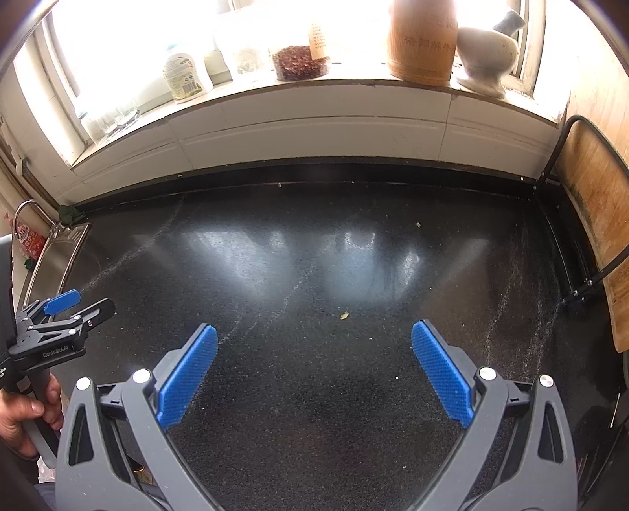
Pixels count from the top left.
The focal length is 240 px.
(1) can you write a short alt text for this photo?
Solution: a gripper with blue pads reaches over a nearly empty kitchen counter while a hand holds another gripper at the left.
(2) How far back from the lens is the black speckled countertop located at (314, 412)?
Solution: Maybe 224 mm.
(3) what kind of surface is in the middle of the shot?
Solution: it's a shiny black counter with pale streaks and specks.
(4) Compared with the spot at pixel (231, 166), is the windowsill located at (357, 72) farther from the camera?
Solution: No.
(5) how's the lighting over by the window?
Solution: very bright and blown out
